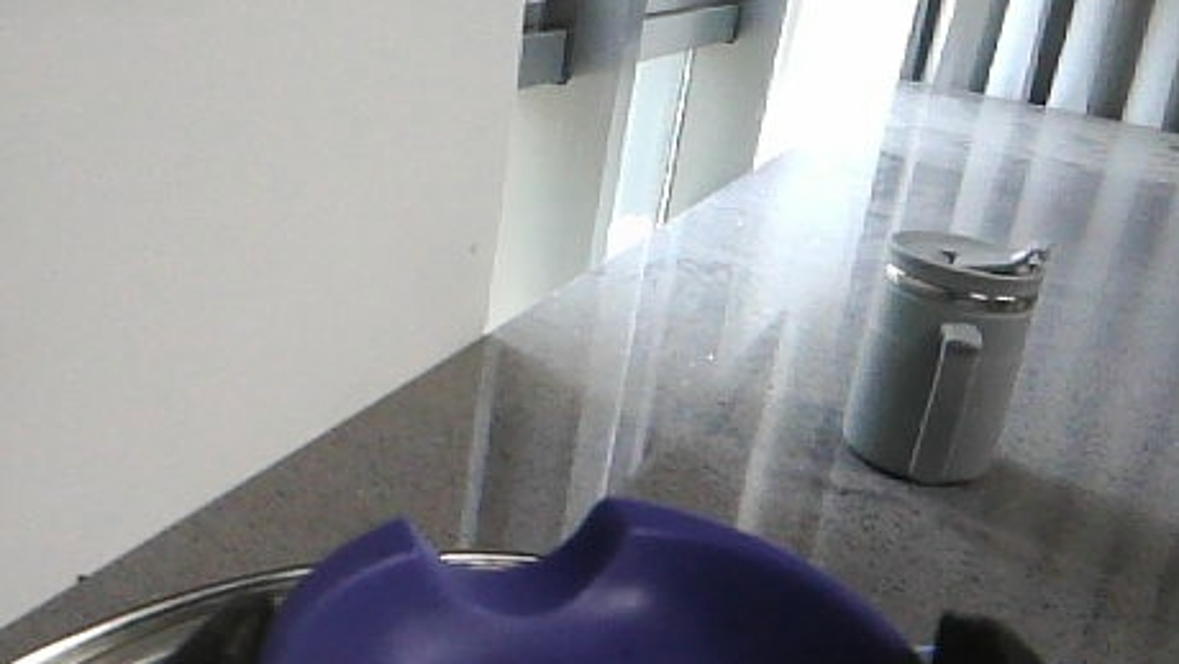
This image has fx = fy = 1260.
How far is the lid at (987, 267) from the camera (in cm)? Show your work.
True span ~ 8.0 cm
Edges: (889, 254), (1041, 275)
Span in the image = sqrt((1041 - 889)**2 + (275 - 254)**2) = 153 px
Distance from the camera = focal length * true span / span in the image = 1260 * 8.0 / 153 = 65.9 cm
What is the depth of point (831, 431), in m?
0.74
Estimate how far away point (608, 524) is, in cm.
12.0
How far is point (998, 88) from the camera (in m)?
2.31
